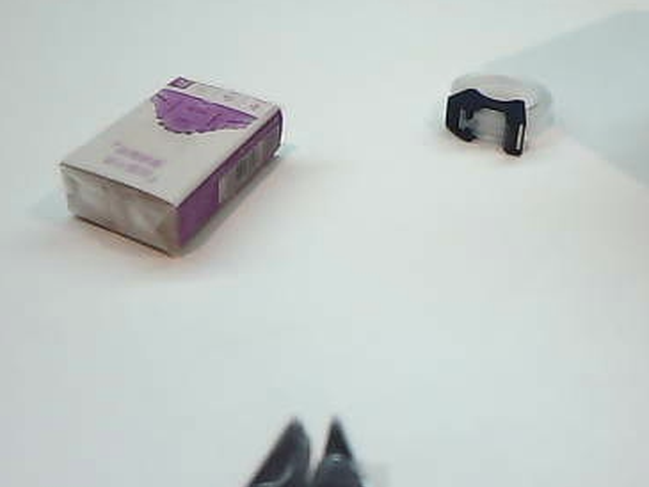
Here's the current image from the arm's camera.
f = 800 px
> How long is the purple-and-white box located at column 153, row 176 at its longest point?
Around 79 millimeters long.
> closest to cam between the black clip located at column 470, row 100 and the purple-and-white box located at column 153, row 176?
The purple-and-white box.
